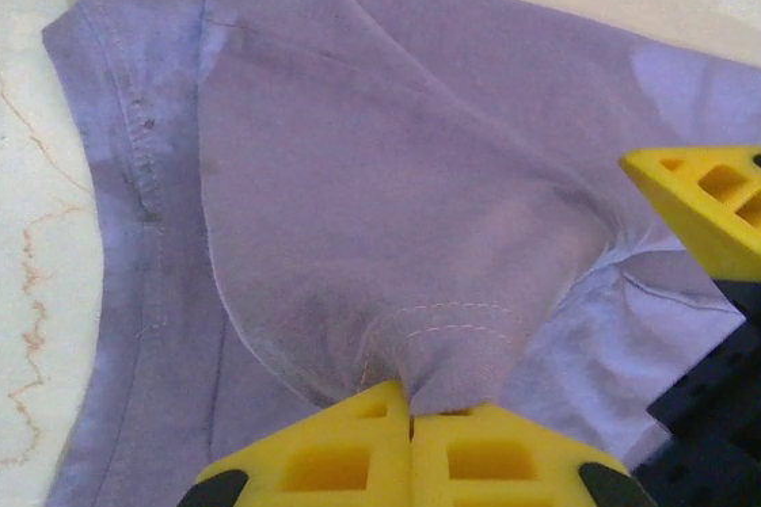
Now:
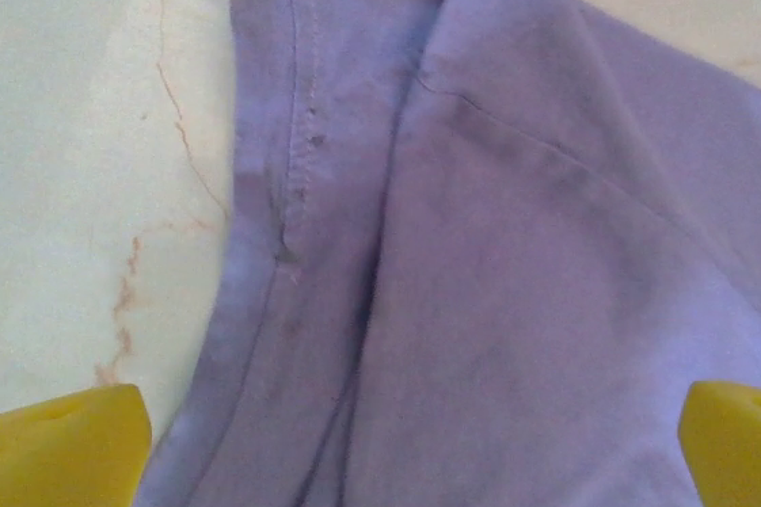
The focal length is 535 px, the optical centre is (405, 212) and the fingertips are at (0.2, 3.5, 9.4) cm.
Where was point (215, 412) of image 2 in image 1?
[125, 345]
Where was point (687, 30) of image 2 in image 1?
out of view
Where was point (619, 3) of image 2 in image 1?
out of view
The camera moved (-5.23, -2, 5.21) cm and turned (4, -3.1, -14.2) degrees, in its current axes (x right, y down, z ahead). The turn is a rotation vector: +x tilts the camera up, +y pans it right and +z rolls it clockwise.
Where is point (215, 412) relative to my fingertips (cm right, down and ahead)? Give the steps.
Match in image 1: (125, 345)
Lens distortion: small
With the camera's turn undone = (125, 345) rotated by (-4, 3.1, 14.2) degrees = (129, 312)
Disparity in y = 312 - 412 = -100 px
Pixels from centre = 312 - 212 = 100 px
Depth = (focal length * move down - pixels from centre * move ahead) / disparity = (535 * (-2) - 100 * 5.21) / (-100) = (-1070 - 521) / (-100) = -1591 / (-100) = 15.9 cm
Right of the camera = (x - centre x) * depth / focal length = (215 - 405) * 15.9 / 535 = -5.6 cm
Down from the camera = (y - centre y) * depth / focal length = (412 - 212) * 15.9 / 535 = 5.9 cm
From the fingertips = (right, down, depth) - fingertips = (-5.6, 5.9, 15.9) - (0.2, 3.5, 9.4) = (-5.8, 2.4, 6.5) cm
Between the fingers? no
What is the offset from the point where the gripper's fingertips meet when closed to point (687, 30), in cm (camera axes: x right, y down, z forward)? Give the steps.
Match in image 1: out of view, so can't triangulate
Depth by eye ≈ 19.6 cm
Right of the camera = (x - centre x) * depth / focal length = (687 - 405) * 19.6 / 535 = 10.3 cm
Down from the camera = (y - centre y) * depth / focal length = (30 - 212) * 19.6 / 535 = -6.7 cm
From the fingertips = (right, down, depth) - fingertips = (10.3, -6.7, 19.6) - (0.2, 3.5, 9.4) = (10.1, -10.2, 10.2) cm
Between the fingers? no
